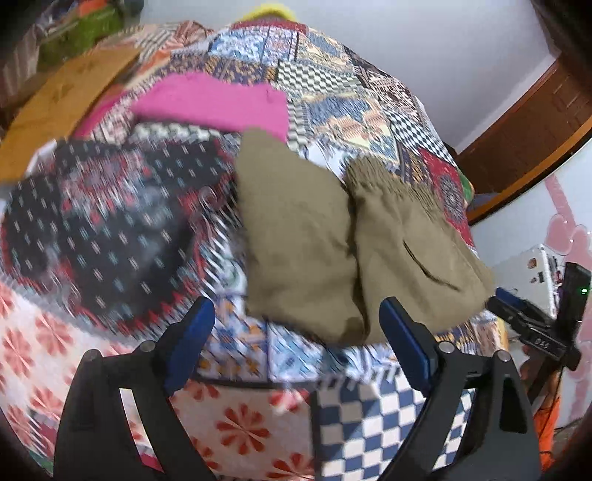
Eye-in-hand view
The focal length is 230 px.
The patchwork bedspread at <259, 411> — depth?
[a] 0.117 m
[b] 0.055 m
a

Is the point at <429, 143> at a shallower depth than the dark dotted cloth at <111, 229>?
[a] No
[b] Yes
a

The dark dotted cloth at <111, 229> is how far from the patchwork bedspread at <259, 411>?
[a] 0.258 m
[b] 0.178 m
b

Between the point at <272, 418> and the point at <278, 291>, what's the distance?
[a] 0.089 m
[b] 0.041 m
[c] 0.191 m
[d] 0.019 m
a

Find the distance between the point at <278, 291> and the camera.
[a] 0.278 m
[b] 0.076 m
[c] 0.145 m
c

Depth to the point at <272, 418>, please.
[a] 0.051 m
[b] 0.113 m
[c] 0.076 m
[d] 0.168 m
b

